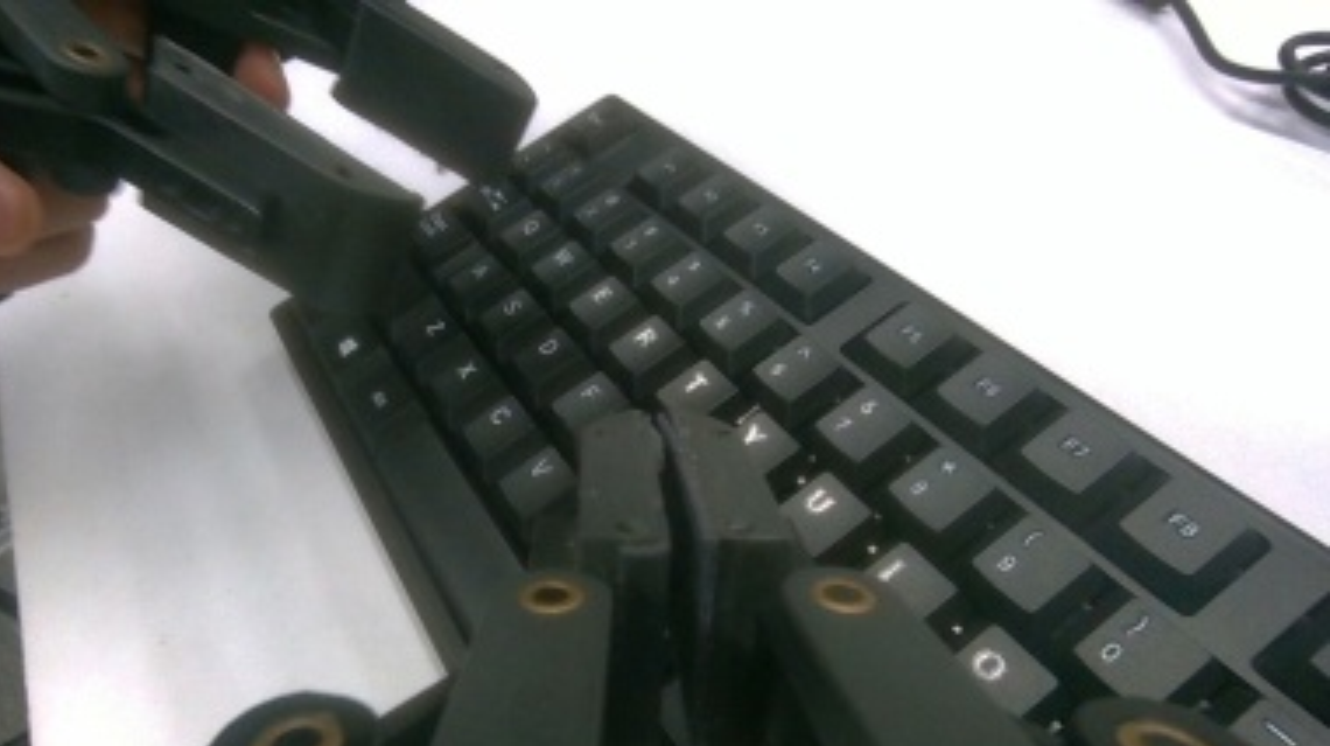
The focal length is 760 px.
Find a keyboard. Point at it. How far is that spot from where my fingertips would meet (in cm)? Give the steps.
Where the fingertips would meet: at (647, 465), depth: about 11.2 cm
Keyboard: at (621, 285), depth: about 18.7 cm
Ahead = object depth - fingertip depth = 18.7 - 11.2 = 7.5 cm
Right of the fingertips: about 0.0 cm
Down from the fingertips: about -4.0 cm
Distance = sqrt(ahead^2 + right^2 + down^2) = sqrt(7.5^2 + 0.0^2 + (-4.0)^2) = 8.5 cm
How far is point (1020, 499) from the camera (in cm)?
13.3
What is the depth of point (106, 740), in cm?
17.1
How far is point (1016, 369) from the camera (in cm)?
14.8
